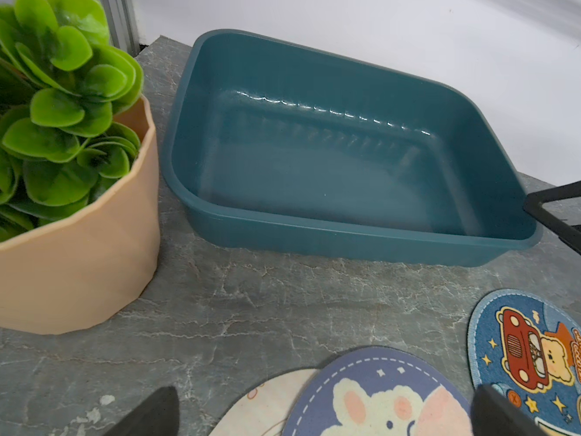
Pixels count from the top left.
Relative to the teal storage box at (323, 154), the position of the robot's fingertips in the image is lower.
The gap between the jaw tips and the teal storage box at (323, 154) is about 306 millimeters.
